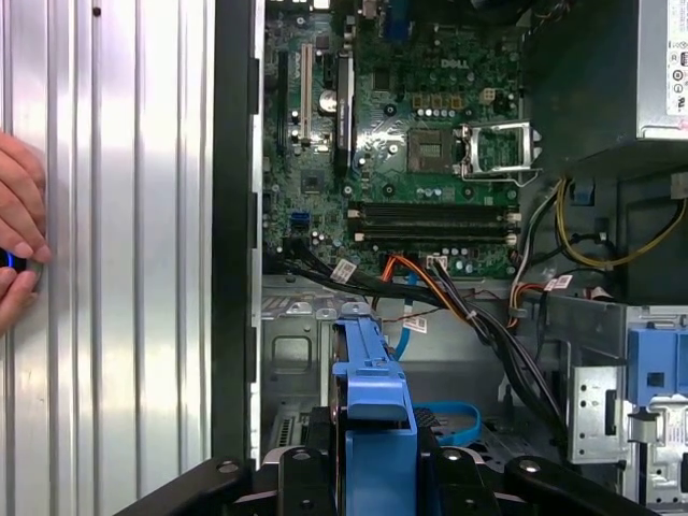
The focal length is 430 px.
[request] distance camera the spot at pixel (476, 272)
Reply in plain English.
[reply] Seen from the camera, the spot at pixel (476, 272) lies at a depth of 40 centimeters.
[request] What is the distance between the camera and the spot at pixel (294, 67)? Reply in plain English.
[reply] Seen from the camera, the spot at pixel (294, 67) lies at a depth of 39 centimeters.
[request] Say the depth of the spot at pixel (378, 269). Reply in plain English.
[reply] Judging by eye, the spot at pixel (378, 269) is 39 centimeters from the camera.
